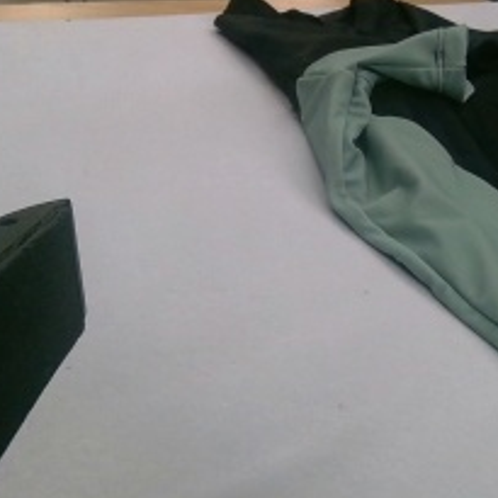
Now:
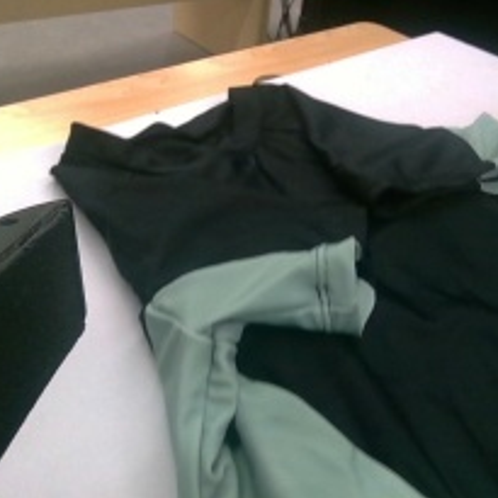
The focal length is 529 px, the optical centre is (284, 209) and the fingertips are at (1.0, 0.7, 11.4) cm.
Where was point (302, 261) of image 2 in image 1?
[425, 34]
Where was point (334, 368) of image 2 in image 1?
[441, 115]
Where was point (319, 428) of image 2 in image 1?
[429, 140]
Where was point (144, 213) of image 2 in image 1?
[295, 33]
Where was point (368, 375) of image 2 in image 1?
[467, 131]
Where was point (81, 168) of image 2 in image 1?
[242, 15]
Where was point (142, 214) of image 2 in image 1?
[296, 30]
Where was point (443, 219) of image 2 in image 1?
out of view
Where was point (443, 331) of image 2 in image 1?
out of view
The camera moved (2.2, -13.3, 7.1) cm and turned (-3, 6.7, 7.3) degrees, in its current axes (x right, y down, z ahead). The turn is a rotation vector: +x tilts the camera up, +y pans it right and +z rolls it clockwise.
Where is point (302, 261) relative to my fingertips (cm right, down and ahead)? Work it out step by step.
Match in image 1: (425, 34)
Lens distortion: small
Without the rotation = (425, 34) rotated by (3, -6.7, -7.3) degrees = (338, -6)
Parallax in y = -6 - 261 = -267 px
Pixels from centre = -6 - 209 = -215 px
Depth = (focal length * move down - pixels from centre * move ahead) / parallax = (529 * (-13.3) - (-215) * 7.1) / (-267) = (-7035.7 - (-1526.5)) / (-267) = -5509.2 / (-267) = 20.6 cm
Right of the camera = (x - centre x) * depth / focal length = (302 - 284) * 20.6 / 529 = 0.7 cm
Down from the camera = (y - centre y) * depth / focal length = (261 - 209) * 20.6 / 529 = 2.0 cm
Offset = (right, down, depth) - fingertips = (0.7, 2.0, 20.6) - (1.0, 0.7, 11.4) = (-0.3, 1.3, 9.2) cm
Would the fingertips close on that exact spot? no
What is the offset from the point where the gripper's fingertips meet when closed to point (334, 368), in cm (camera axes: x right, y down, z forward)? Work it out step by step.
Match in image 1: (441, 115)
Lens distortion: small
Without the rotation = (441, 115) rotated by (3, -6.7, -7.3) degrees = (363, 74)
Parallax in y = 74 - 368 = -294 px
Pixels from centre = 74 - 209 = -135 px
Depth = (focal length * move down - pixels from centre * move ahead) / parallax = (529 * (-13.3) - (-135) * 7.1) / (-294) = (-7035.7 - (-958.5)) / (-294) = -6077.2 / (-294) = 20.7 cm
Right of the camera = (x - centre x) * depth / focal length = (334 - 284) * 20.7 / 529 = 2.0 cm
Down from the camera = (y - centre y) * depth / focal length = (368 - 209) * 20.7 / 529 = 6.2 cm
Offset = (right, down, depth) - fingertips = (2.0, 6.2, 20.7) - (1.0, 0.7, 11.4) = (1.0, 5.5, 9.3) cm
Would the fingertips close on that exact spot? no
